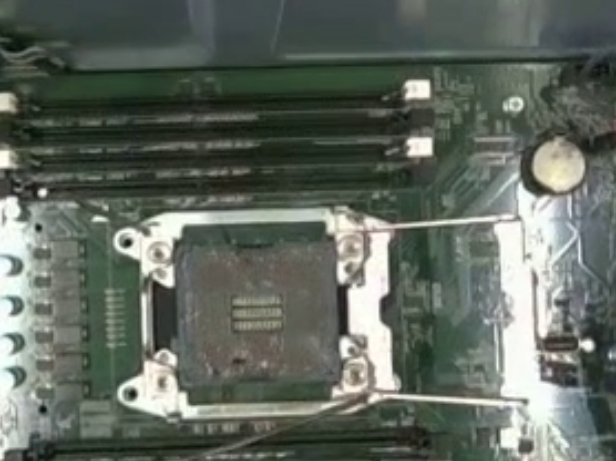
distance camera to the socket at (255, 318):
32.1 centimetres
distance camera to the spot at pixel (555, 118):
34.1 centimetres
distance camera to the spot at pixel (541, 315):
33.4 centimetres
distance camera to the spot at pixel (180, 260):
32.1 centimetres
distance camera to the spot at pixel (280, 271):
32.3 centimetres
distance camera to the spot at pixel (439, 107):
33.7 centimetres
